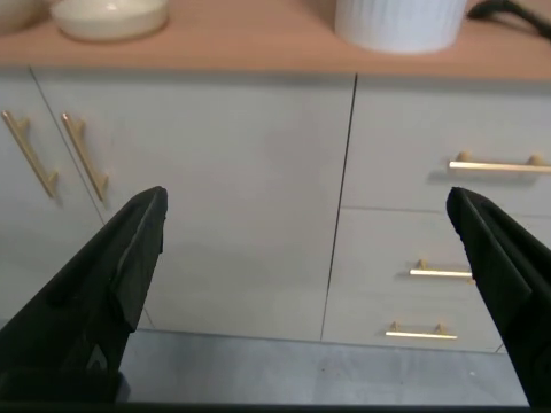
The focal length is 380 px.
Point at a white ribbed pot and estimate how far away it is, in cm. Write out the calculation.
Pixel: (398, 23)
Opposite edges: (334, 27), (459, 27)
Size in pixels = 459 − 334 = 125 px
Physical size ≈ 12.7 cm
Depth = focal length × physical size ÷ size in pixels = 380 × 12.7 ÷ 125 = 38.6 cm
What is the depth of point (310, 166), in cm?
47.9
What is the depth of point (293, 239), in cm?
57.6
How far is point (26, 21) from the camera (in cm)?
42.8
